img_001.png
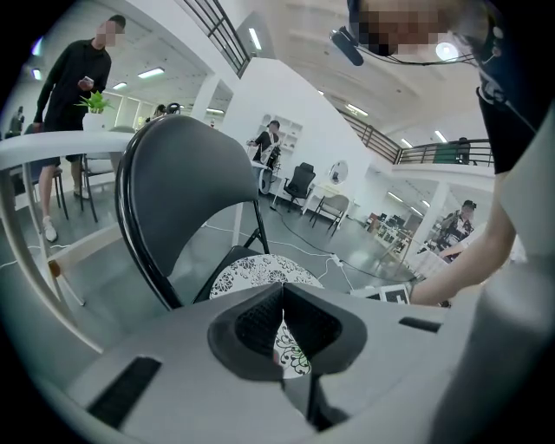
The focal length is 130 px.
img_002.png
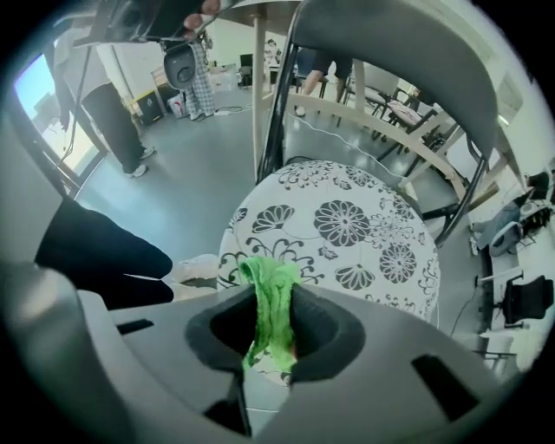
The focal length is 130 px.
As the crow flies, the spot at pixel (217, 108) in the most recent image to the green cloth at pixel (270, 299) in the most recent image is 2.15 meters.
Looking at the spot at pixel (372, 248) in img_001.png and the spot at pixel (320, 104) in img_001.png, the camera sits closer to the spot at pixel (320, 104) in img_001.png.
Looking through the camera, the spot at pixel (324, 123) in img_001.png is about 2.45 meters away.
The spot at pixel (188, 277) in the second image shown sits 0.45 meters from the camera.
